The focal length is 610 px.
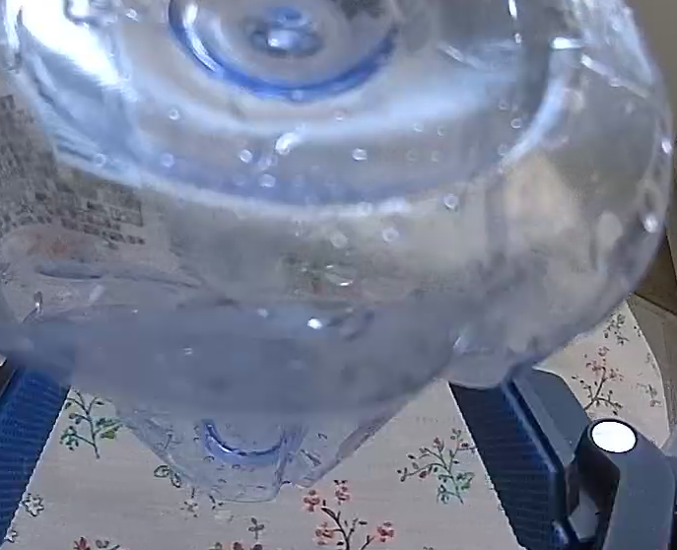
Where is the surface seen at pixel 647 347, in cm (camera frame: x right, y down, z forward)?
(26.9, 7.3, 48.1)

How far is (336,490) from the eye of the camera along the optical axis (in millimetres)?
295

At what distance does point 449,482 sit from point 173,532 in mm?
155

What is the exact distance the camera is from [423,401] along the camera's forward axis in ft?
1.133

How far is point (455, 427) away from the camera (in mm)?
347

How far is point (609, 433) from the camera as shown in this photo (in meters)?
0.081

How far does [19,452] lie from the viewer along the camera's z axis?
8.3cm

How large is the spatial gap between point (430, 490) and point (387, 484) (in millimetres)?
27

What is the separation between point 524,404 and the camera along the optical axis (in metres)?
0.089

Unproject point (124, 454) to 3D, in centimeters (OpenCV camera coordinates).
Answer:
(-9.2, 8.4, 25.3)

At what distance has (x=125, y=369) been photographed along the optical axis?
6.4cm

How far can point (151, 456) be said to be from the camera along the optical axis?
259 mm

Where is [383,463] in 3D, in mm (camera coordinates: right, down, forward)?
(26, 101, 315)

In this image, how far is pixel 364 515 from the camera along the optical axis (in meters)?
0.294

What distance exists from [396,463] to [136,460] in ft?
0.448
